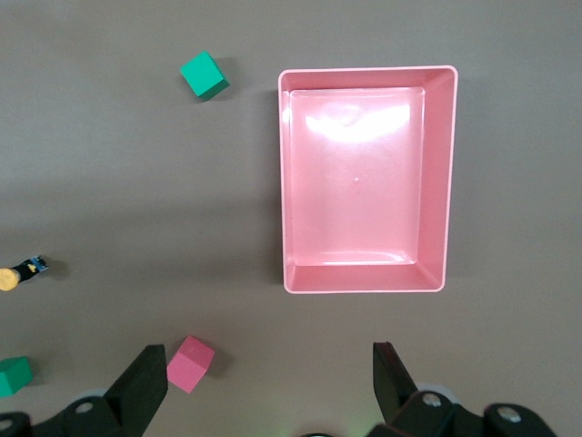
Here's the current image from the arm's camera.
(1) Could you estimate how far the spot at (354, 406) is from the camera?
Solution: Around 684 mm.
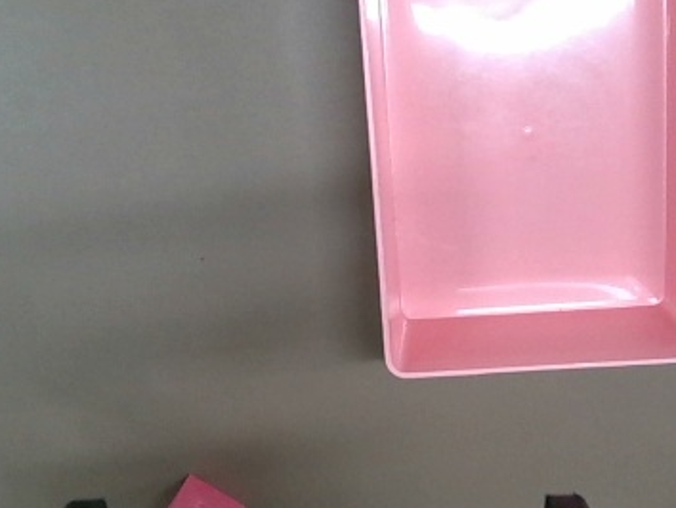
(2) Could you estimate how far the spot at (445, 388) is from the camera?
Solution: Around 636 mm.
